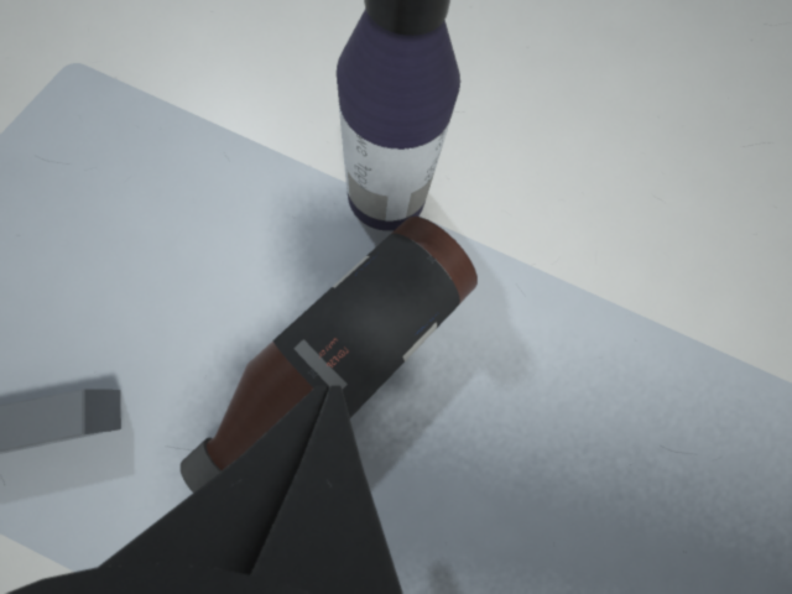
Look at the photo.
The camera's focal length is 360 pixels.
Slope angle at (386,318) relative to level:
16°
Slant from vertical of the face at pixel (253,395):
57°
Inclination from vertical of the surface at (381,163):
0°
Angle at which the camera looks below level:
74°
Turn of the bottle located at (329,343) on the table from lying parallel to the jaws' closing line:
46°
